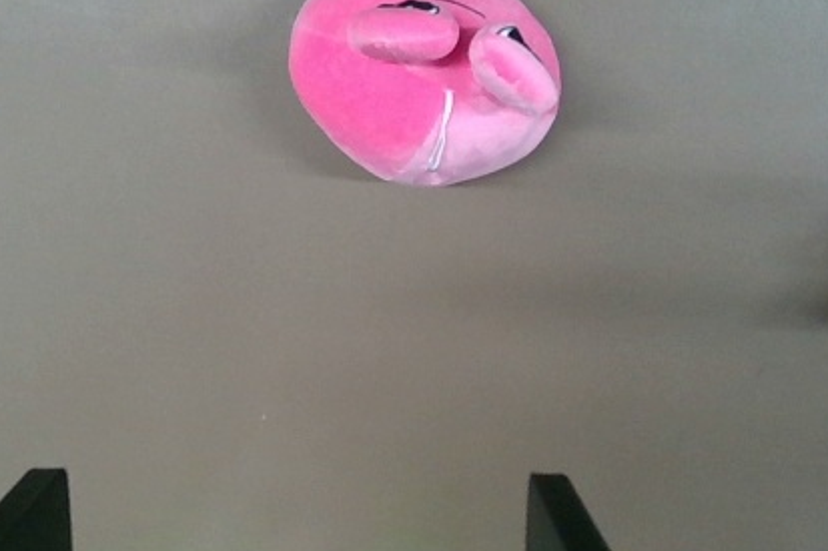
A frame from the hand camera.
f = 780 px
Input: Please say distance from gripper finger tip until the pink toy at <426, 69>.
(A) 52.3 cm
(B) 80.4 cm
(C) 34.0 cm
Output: C
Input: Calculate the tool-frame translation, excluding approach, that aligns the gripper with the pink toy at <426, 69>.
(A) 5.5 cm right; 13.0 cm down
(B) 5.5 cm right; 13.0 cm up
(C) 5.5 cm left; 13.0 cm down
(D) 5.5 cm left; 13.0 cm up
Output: B
